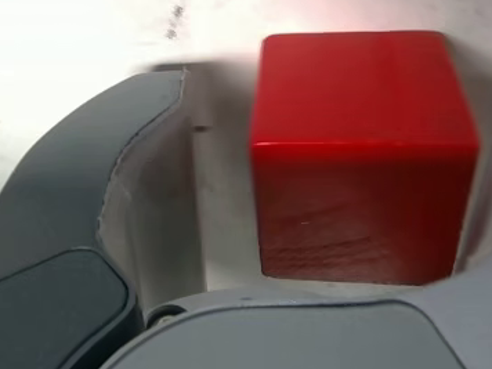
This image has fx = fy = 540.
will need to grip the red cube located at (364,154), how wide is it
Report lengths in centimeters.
3.7 cm
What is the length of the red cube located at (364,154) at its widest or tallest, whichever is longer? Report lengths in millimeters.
54 mm
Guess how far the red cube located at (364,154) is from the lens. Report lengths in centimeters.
9.2 cm
